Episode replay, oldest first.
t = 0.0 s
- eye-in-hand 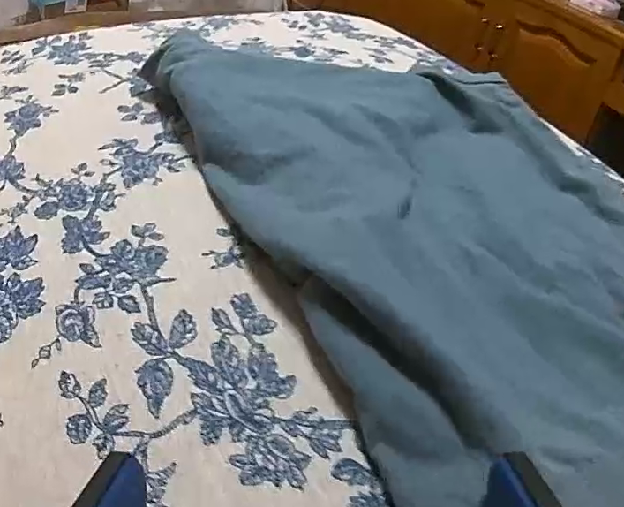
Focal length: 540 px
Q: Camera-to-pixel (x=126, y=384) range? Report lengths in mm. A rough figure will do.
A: Around 146 mm.
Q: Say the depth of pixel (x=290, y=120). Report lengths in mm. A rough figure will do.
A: Around 222 mm.
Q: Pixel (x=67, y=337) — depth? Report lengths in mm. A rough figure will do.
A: Around 155 mm.
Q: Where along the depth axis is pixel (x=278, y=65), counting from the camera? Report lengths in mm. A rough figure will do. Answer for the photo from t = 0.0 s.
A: Around 251 mm.
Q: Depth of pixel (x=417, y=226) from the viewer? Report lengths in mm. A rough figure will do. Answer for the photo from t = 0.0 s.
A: Around 202 mm.
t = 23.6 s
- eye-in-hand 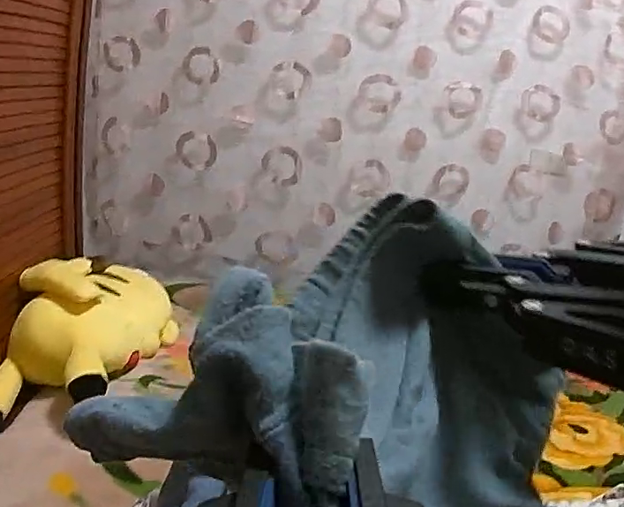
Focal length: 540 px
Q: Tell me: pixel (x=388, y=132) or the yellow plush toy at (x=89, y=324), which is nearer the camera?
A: The yellow plush toy at (x=89, y=324).
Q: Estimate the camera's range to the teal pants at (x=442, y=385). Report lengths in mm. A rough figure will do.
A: Around 177 mm.
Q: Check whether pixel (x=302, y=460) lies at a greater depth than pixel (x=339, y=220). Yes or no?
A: No.
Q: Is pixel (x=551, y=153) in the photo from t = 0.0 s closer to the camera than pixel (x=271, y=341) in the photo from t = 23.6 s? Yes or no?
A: No.
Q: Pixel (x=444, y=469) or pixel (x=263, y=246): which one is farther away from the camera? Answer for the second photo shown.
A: Pixel (x=263, y=246).
